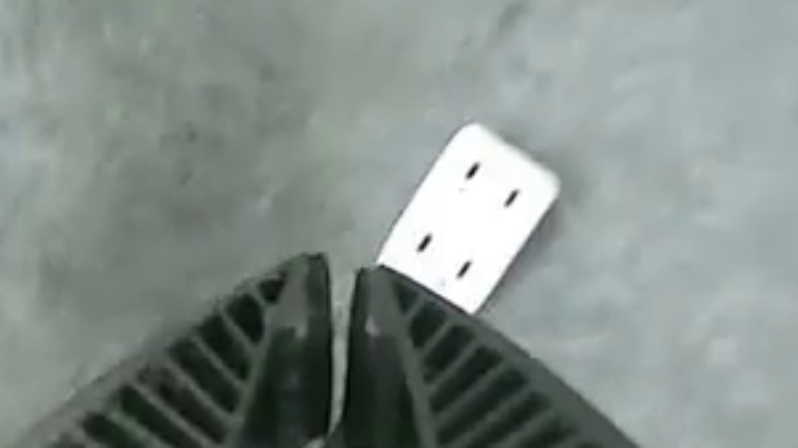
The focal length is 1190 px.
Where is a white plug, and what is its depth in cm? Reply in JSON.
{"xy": [483, 202], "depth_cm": 30.7}
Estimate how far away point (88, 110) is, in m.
0.335
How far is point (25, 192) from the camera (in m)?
0.331
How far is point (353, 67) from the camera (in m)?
0.336
